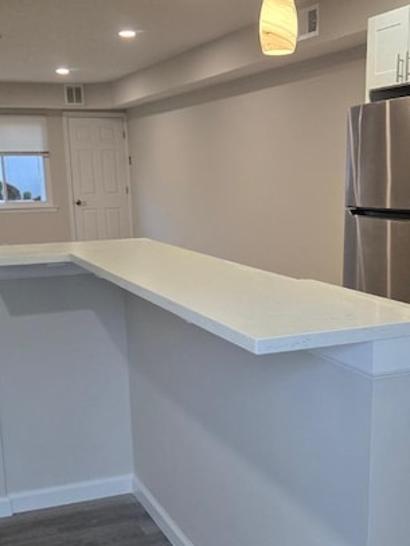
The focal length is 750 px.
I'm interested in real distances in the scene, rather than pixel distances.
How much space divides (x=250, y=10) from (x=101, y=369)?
11.3 feet

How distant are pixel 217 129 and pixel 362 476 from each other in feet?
21.2

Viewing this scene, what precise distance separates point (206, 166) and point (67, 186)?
297 cm

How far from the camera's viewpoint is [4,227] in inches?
395

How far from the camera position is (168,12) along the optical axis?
5698 millimetres

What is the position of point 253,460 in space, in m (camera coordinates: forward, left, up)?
(2.00, -0.13, -0.51)

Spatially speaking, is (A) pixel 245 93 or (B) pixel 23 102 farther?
(B) pixel 23 102

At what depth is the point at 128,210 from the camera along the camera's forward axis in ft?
34.8

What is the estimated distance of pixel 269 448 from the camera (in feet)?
6.22

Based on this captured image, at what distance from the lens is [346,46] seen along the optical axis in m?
5.46

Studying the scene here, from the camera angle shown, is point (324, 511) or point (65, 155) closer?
point (324, 511)

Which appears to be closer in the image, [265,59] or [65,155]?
[265,59]

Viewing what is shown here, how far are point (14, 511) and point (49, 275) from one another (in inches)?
39.1

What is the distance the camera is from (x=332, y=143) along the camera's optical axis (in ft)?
19.0

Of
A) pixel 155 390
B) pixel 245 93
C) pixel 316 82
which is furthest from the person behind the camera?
pixel 245 93

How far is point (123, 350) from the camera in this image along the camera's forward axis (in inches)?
126

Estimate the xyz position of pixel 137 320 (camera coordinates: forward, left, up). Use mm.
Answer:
(3018, 269, -194)

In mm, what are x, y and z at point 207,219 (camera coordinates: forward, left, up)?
(7942, -29, 527)

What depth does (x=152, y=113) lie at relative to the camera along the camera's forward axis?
944 centimetres

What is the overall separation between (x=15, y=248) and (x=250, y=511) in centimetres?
163

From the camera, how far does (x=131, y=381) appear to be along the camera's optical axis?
3180mm

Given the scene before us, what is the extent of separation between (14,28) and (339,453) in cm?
540

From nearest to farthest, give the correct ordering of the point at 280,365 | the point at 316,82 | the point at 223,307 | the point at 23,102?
the point at 223,307, the point at 280,365, the point at 316,82, the point at 23,102
